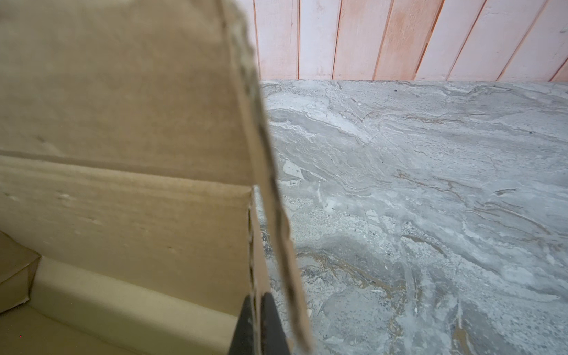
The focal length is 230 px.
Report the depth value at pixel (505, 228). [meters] 0.26 m
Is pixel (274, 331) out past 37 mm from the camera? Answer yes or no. Yes
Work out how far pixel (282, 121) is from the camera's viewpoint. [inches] 15 in
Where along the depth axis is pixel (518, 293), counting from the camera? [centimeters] 23 cm
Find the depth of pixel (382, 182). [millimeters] 301 mm
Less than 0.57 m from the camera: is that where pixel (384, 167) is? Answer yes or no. Yes
